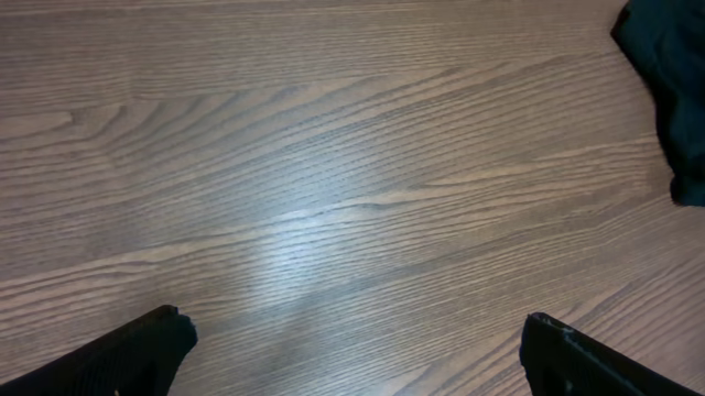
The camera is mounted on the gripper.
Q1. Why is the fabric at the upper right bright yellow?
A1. It isn't yellow; it's dark teal.

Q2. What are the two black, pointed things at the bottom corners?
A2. The gripper's fingers.

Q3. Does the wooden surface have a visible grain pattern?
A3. Yes, it does.

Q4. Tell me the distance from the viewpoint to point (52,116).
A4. Roughly 28.0 centimetres from the viewpoint.

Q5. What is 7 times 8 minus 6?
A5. 50

